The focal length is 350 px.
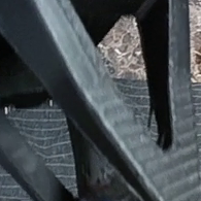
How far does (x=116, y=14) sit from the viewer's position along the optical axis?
10.4cm

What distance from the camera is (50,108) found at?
38.0cm

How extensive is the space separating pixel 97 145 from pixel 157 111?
22 mm

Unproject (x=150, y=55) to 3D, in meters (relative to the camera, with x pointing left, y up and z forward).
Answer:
(-0.015, 0.013, 0.103)

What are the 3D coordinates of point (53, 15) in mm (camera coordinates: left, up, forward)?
(10, 19, 76)

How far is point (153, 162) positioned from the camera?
0.269 ft

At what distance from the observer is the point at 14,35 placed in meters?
0.081

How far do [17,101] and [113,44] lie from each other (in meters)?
0.327

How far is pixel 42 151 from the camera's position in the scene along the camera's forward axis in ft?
1.123

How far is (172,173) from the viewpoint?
0.084 metres

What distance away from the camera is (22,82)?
0.133 m

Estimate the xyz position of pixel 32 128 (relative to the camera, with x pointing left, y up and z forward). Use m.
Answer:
(0.070, -0.029, 0.362)

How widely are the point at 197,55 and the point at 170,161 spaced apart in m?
0.384

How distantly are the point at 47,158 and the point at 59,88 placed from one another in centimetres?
26.9

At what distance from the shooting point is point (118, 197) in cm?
9.7

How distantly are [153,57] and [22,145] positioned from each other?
0.054 meters

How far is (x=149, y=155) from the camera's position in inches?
3.23
